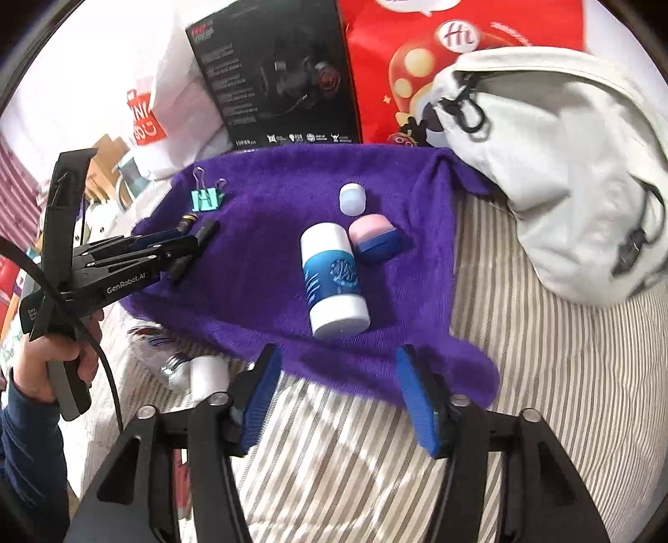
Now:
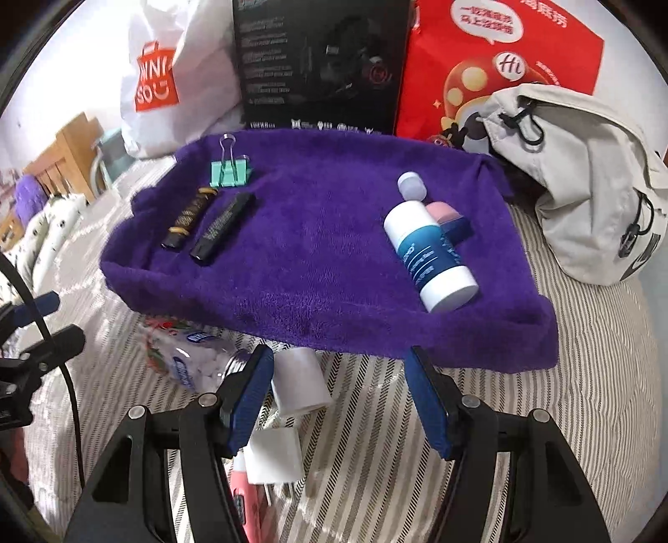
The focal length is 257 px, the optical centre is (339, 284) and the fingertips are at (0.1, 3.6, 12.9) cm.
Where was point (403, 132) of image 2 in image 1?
[365, 134]
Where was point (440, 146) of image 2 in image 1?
[400, 145]
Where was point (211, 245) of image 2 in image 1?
[181, 269]
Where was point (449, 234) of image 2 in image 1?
[369, 252]
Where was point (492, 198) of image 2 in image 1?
[439, 203]
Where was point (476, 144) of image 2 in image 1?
[438, 137]
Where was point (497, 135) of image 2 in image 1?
[447, 124]
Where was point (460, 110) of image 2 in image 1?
[413, 102]
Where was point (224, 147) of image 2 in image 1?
[197, 178]
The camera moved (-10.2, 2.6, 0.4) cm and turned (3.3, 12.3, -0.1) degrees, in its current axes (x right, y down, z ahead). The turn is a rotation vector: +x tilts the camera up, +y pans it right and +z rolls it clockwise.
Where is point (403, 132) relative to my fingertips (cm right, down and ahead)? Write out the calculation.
In image 1: (365, 134)
Lens distortion: too large to triangulate
Depth: about 26.2 cm
Right of the camera: about 7.7 cm
Down from the camera: about -18.2 cm
Offset = (right, down, depth) - fingertips = (7.7, -18.2, 26.2) - (0.1, 3.6, 12.9) = (7.6, -21.8, 13.3) cm
Is that point where the fingertips would close? no
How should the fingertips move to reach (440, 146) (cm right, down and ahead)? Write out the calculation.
In image 1: (400, 145)
Lens distortion: too large to triangulate
Depth: about 22.8 cm
Right of the camera: about 10.7 cm
Down from the camera: about -14.5 cm
Offset = (right, down, depth) - fingertips = (10.7, -14.5, 22.8) - (0.1, 3.6, 12.9) = (10.6, -18.1, 9.9) cm
Is that point where the fingertips would close? no
